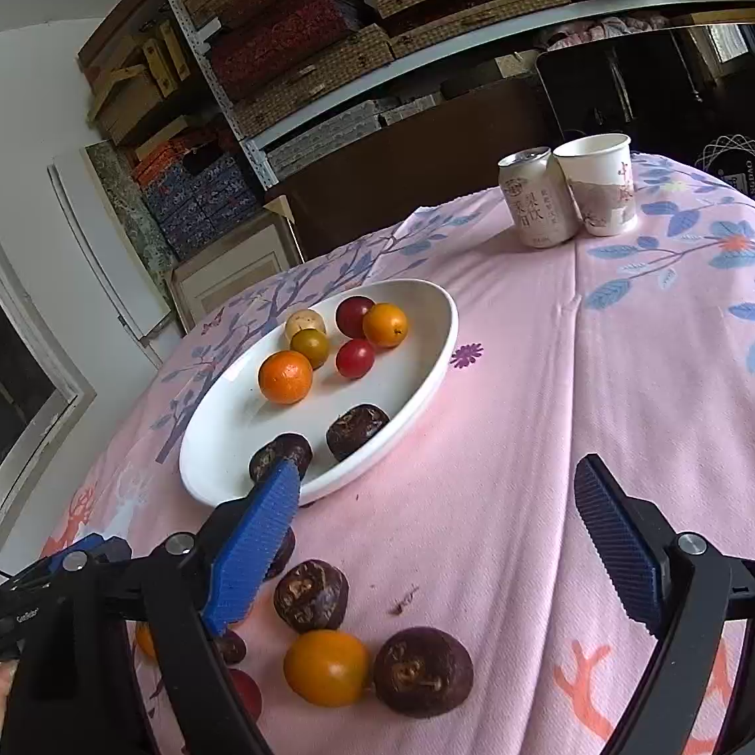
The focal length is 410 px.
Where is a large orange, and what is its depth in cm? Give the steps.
Pixel: (286, 374)
Edges: (284, 350), (284, 404)
Apparent span = 404 - 350 = 54 px
True span ≈ 4.3 cm
Depth = focal length * true span / apparent span = 410 * 4.3 / 54 = 32.6 cm
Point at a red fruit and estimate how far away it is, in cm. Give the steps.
Pixel: (352, 310)
Edges: (346, 335), (358, 296)
Apparent span = sqrt((358 - 346)^2 + (335 - 296)^2) = 41 px
True span ≈ 3.7 cm
Depth = focal length * true span / apparent span = 410 * 3.7 / 41 = 37.0 cm
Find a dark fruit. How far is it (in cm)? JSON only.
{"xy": [422, 672], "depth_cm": 12.0}
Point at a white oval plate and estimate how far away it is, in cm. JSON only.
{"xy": [234, 419], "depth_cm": 34.8}
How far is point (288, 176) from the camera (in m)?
1.19
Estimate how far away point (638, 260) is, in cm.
29.4
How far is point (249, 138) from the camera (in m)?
1.11
